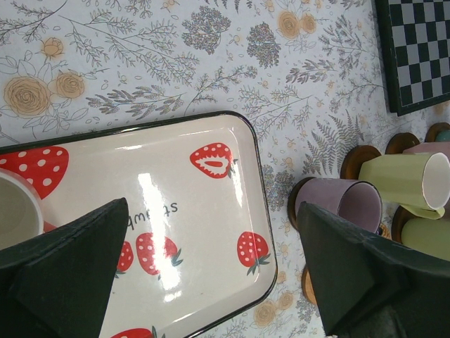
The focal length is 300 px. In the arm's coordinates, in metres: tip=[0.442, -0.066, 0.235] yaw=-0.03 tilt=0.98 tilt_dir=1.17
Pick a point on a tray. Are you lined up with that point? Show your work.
Tray: pixel (179, 165)
Spot straight below the gripper: (124, 190)
Gap right in the image ≈ 0.065 m
Gap up in the image ≈ 0.030 m
Image right, in the arm's axes = (cos(yaw), sin(yaw)) = (cos(-0.03), sin(-0.03)) = (1.000, -0.030)
Image up, in the arm's axes = (-sin(yaw), cos(yaw)) = (0.030, 1.000)
Move = gap right × image right + gap up × image up = 0.065 × (1.000, -0.030) + 0.030 × (0.030, 1.000) = (0.066, 0.028) m
Goal = tip + move = (0.442, -0.066) + (0.066, 0.028) = (0.508, -0.038) m
Distance to move = √(0.066² + 0.028²) = 0.072 m
Lined up (within 0.02 m)? 0.072 ≥ 0.02, so no
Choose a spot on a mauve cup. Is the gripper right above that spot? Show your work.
Mauve cup: pixel (361, 202)
Spot straight below the gripper: (124, 190)
Gap right in the image ≈ 0.314 m
Gap up in the image ≈ -0.021 m
Image right, in the arm's axes = (cos(yaw), sin(yaw)) = (cos(-0.03), sin(-0.03)) = (1.000, -0.030)
Image up, in the arm's axes = (-sin(yaw), cos(yaw)) = (0.030, 1.000)
Move = gap right × image right + gap up × image up = 0.314 × (1.000, -0.030) + (-0.021) × (0.030, 1.000) = (0.313, -0.030) m
Goal = tip + move = (0.442, -0.066) + (0.313, -0.030) = (0.755, -0.096) m
Distance to move = √(0.313² + (-0.030)²) = 0.314 m
Lined up (within 0.02 m)? 0.314 ≥ 0.02, so no
